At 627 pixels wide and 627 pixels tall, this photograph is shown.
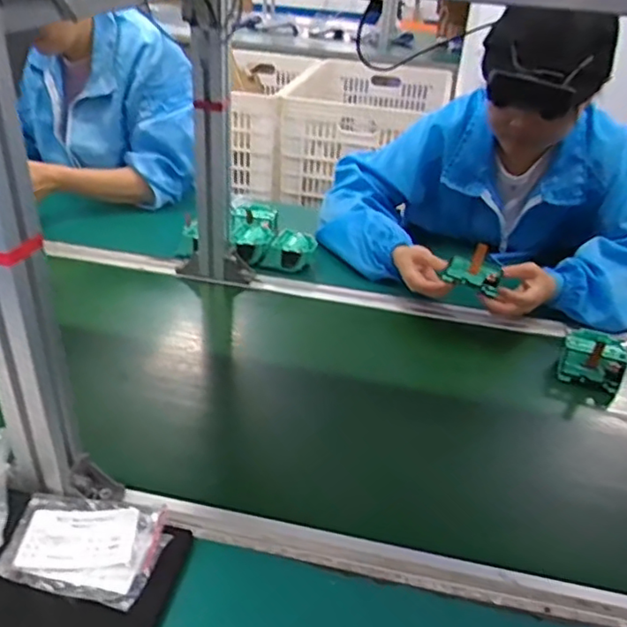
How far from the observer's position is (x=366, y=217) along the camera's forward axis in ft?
3.150

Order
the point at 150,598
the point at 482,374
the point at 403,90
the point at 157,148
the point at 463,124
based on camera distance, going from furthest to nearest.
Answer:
the point at 403,90, the point at 157,148, the point at 463,124, the point at 482,374, the point at 150,598

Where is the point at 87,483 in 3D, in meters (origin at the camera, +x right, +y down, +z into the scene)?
(-0.210, 0.158, 0.557)

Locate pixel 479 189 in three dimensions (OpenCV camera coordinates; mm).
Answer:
(267, -199, 976)

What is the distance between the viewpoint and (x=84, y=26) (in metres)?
1.046

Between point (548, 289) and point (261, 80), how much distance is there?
170.6cm

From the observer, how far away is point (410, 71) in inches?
81.13

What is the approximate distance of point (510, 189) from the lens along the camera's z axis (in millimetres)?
969

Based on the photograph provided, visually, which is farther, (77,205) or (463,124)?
(77,205)

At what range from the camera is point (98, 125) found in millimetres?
1086

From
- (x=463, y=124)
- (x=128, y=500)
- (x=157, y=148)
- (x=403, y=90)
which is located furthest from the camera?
(x=403, y=90)

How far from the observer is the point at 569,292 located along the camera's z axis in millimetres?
849

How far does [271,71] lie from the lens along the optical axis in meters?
2.191

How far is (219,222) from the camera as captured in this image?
0.886 m

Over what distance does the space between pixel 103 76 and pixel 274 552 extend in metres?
0.896

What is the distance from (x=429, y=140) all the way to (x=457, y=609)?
0.735 metres

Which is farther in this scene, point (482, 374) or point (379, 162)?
point (379, 162)

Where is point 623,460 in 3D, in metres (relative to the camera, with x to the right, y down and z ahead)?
(0.351, 0.167, 0.685)

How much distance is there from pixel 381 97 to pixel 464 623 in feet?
6.563

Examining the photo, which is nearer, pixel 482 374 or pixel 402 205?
pixel 482 374

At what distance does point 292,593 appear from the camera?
1.598 feet

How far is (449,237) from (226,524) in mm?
690

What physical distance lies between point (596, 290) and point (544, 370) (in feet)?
0.551
